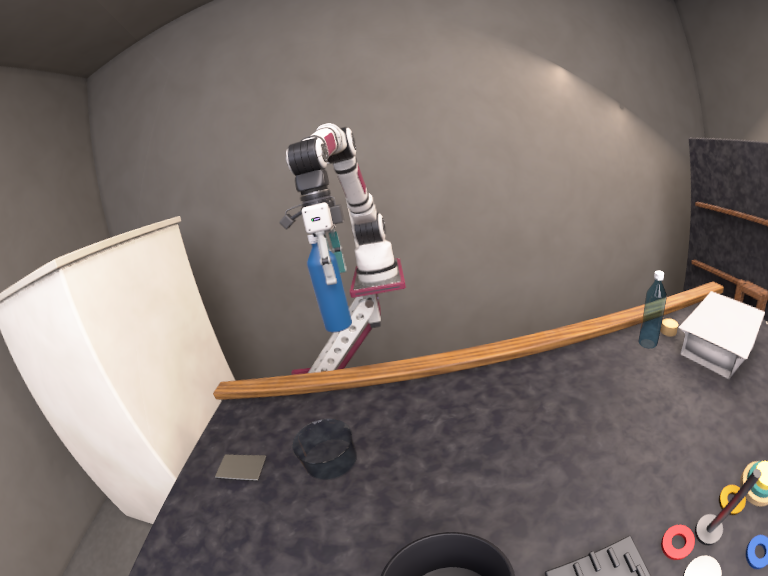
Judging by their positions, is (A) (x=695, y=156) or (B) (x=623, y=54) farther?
(B) (x=623, y=54)

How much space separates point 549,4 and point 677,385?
236.2 cm

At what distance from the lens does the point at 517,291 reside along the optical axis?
2074mm

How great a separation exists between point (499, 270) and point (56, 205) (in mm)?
3149

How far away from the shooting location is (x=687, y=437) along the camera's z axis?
458 millimetres

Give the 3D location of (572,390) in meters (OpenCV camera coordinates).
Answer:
(0.532, 0.289, 0.760)

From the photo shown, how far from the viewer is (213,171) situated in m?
1.768

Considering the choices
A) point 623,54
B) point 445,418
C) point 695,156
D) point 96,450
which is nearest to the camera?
point 445,418

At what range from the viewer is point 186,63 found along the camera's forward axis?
1.484m

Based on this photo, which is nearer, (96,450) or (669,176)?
(96,450)

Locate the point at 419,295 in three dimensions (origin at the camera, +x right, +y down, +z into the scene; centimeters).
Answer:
(23.2, 4.9, 207.7)

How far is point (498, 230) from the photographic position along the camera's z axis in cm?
192.8

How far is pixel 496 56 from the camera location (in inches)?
60.36

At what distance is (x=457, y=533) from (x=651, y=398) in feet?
2.222

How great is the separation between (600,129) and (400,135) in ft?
4.670

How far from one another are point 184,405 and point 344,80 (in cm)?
190.9

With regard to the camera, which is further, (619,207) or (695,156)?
(619,207)

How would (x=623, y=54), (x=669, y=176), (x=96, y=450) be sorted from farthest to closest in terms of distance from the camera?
(x=669, y=176) → (x=623, y=54) → (x=96, y=450)

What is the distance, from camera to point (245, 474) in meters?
0.678

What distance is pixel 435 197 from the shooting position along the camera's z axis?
6.096ft

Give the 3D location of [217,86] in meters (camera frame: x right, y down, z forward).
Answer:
(-1.070, -1.295, 1.569)

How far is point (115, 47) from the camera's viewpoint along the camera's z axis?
4.141 ft

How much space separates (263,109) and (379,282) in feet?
4.472
